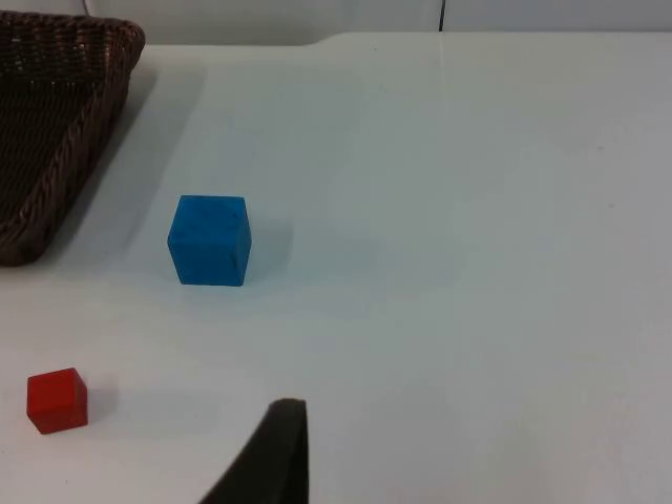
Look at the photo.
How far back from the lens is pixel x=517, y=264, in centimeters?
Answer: 51.1
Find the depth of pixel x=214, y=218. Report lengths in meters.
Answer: 0.478
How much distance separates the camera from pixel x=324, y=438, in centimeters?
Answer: 41.6
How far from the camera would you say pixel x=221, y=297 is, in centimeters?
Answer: 49.2
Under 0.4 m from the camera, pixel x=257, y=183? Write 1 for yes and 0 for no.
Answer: 0
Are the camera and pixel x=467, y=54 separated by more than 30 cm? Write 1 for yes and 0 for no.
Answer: 1
